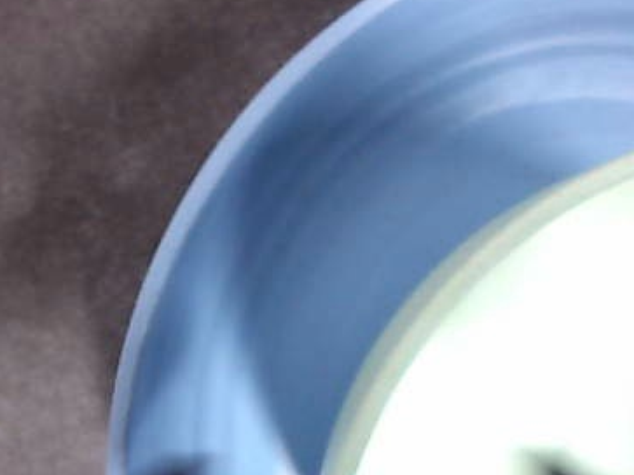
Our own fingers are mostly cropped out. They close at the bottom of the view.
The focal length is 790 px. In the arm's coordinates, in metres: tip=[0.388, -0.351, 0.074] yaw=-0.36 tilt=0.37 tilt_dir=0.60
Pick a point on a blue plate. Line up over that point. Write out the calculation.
Blue plate: at (563, 44)
Going straight down, the gripper lands at: (333, 416)
Offset right in the image ≈ 0.046 m
Offset up in the image ≈ 0.074 m
Image right, in the arm's axes = (cos(yaw), sin(yaw)) = (cos(-0.36), sin(-0.36)) = (0.936, -0.352)
Image up, in the arm's axes = (-sin(yaw), cos(yaw)) = (0.352, 0.936)
Move = offset right × image right + offset up × image up = 0.046 × (0.936, -0.352) + 0.074 × (0.352, 0.936) = (0.069, 0.053) m
New position = tip + move = (0.388, -0.351) + (0.069, 0.053) = (0.457, -0.298) m
Distance to move = √(0.069² + 0.053²) = 0.087 m
Lined up before moving (within 0.02 m)? 0.087 ≥ 0.02, so no
